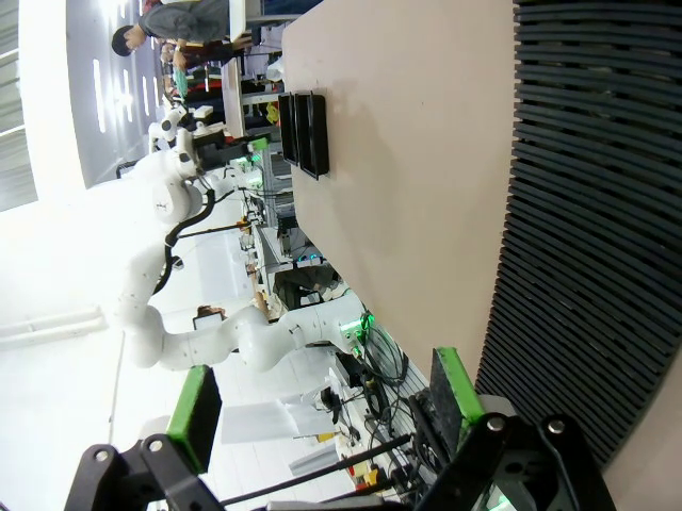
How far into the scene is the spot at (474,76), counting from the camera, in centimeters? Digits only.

32.9

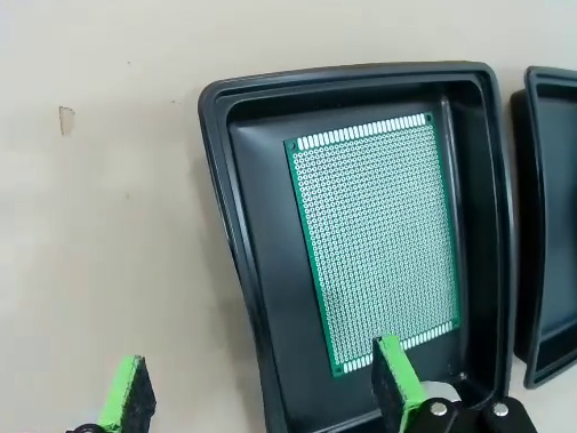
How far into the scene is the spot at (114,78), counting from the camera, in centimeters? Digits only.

15.6

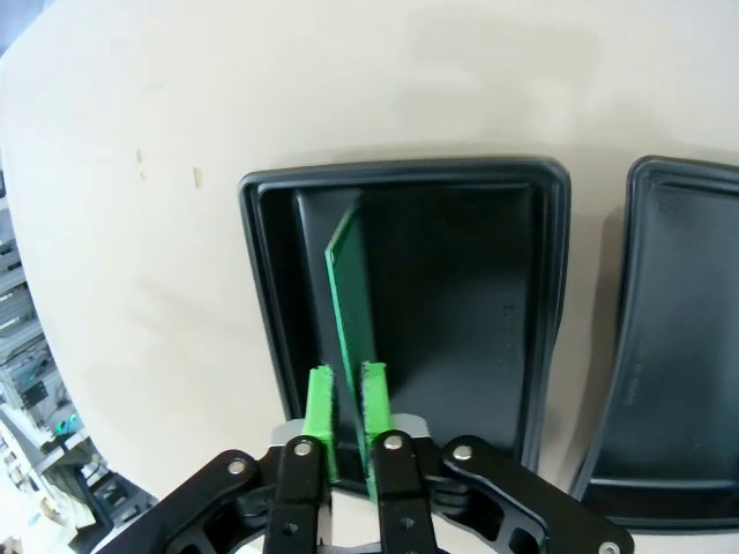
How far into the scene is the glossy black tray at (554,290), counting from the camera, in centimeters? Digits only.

14.6

